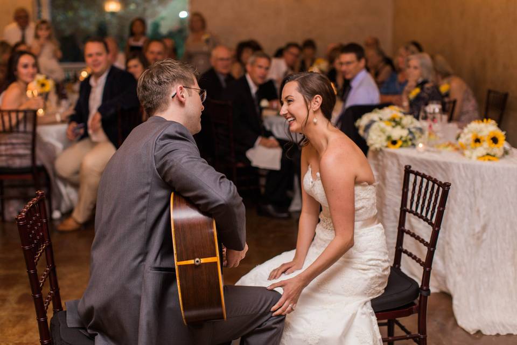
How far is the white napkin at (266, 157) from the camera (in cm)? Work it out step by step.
Edges: (245, 154), (281, 159)
Actual size ≈ 31.2 cm
Size in pixels = √((281 − 245)² + (159 − 154)²) = 36 px
Focal length ≈ 590 px
Depth = focal length × actual size ÷ size in pixels = 590 × 31.2 ÷ 36 = 511.3 cm
